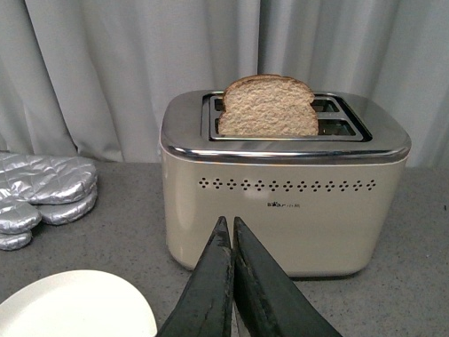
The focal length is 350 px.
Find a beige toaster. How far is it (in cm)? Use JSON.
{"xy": [284, 187], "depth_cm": 33.7}
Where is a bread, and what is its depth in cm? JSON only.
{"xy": [270, 107], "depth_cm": 35.4}
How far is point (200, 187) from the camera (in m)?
0.345
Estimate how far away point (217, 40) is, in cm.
53.3
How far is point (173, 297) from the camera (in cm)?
40.3
